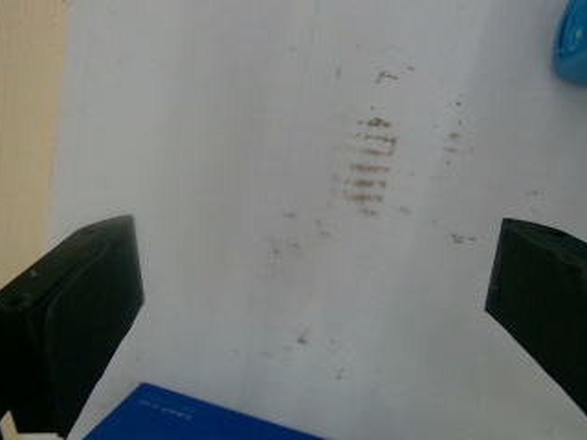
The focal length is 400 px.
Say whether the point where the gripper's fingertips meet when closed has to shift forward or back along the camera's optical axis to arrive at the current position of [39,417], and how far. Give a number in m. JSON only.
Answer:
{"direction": "back", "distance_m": 0.050}

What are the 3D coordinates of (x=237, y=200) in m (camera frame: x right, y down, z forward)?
(-0.045, -0.015, 0.319)

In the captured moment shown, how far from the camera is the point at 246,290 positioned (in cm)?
32.7

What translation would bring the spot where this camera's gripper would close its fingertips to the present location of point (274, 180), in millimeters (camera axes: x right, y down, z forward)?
(-20, -38, 199)

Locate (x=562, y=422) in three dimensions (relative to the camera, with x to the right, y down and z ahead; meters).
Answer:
(0.201, 0.152, 0.306)

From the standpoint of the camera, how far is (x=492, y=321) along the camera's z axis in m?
0.304

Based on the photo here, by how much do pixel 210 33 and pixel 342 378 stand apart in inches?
11.55

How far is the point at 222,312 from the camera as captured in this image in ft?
1.090

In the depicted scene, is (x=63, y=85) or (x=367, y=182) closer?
(x=367, y=182)

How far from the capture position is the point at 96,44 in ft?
1.048

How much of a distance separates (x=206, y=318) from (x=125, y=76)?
8.33 inches

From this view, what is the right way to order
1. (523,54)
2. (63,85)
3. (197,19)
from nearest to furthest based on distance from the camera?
(523,54) → (197,19) → (63,85)

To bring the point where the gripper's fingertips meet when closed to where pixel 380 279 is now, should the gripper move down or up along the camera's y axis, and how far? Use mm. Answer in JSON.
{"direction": "down", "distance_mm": 38}

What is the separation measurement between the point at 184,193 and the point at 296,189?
0.304ft

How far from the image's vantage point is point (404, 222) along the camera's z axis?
0.994ft

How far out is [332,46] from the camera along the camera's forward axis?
0.295m

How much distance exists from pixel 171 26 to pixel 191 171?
11.5 cm

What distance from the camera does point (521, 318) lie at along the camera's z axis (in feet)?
0.273

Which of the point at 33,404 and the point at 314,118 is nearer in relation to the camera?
the point at 33,404

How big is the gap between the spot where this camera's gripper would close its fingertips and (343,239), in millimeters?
200

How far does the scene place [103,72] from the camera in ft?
1.054

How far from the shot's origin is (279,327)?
0.327 metres

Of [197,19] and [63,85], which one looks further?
[63,85]

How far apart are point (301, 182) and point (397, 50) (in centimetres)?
11.7

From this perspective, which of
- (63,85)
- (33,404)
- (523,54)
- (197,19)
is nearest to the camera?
(33,404)

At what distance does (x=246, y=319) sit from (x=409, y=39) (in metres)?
0.248

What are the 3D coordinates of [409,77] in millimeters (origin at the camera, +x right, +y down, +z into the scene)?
(84, -102, 290)
